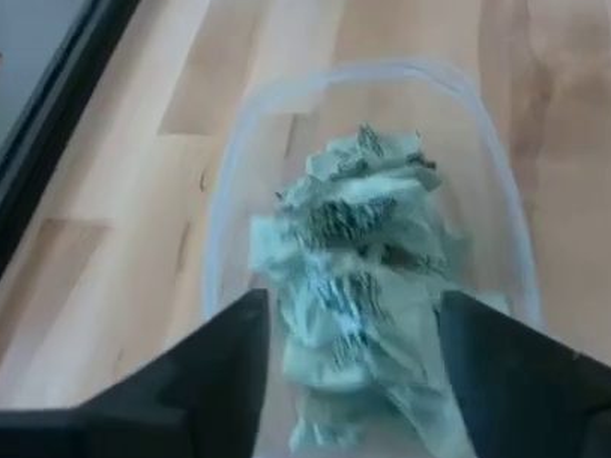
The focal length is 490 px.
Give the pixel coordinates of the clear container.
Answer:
[488,177]

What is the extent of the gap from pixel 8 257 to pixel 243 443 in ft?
0.682

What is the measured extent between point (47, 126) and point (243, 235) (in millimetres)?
131

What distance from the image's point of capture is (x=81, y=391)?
0.652ft

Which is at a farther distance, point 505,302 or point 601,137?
point 601,137

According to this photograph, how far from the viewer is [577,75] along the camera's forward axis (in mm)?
215

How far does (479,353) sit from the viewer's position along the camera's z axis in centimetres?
8.5

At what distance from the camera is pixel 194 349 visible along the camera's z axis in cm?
7.6

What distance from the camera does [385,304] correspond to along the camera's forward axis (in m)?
0.141

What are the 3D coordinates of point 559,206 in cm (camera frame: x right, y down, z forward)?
(10.0, -0.9, 18.8)

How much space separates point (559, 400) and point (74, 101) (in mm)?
282

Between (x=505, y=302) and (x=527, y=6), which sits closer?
(x=505, y=302)

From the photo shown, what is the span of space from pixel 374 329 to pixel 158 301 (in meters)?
0.110

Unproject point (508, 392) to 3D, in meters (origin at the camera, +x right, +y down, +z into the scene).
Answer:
(0.032, 0.026, 0.076)

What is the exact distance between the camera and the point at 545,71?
0.720 feet

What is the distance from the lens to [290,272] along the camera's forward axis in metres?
0.149

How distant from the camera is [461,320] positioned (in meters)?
0.092

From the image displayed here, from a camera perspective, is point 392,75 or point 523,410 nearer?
point 523,410
